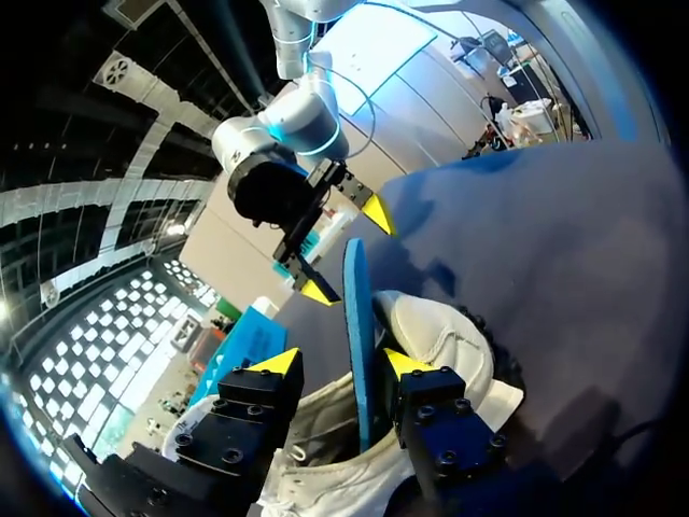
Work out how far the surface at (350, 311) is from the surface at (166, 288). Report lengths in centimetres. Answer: Approximately 842.5 cm.
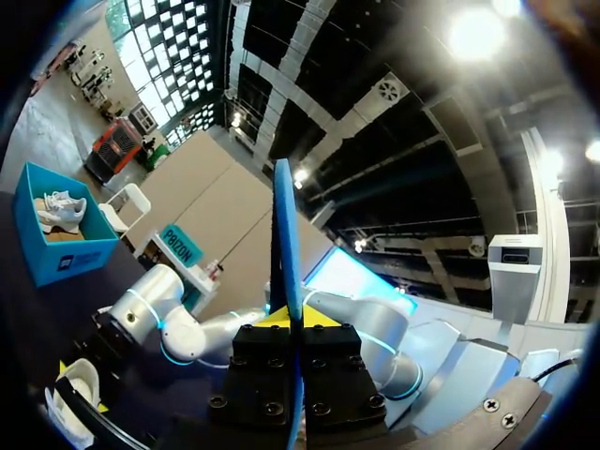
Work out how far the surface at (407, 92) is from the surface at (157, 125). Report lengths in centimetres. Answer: Approximately 534.3 cm.
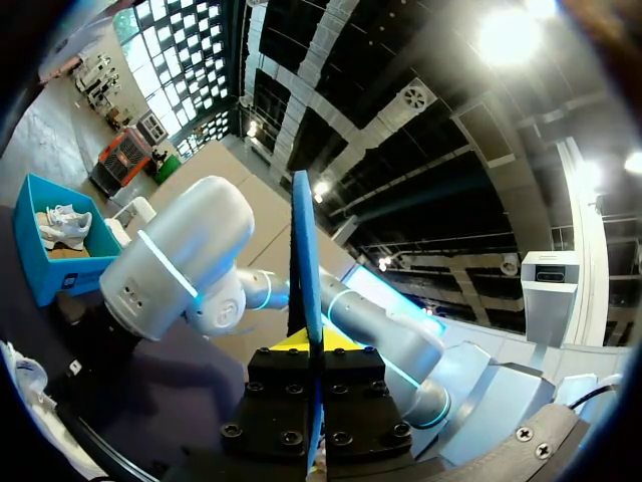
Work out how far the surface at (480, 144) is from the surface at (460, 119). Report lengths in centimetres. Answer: Approximately 71.5 cm.
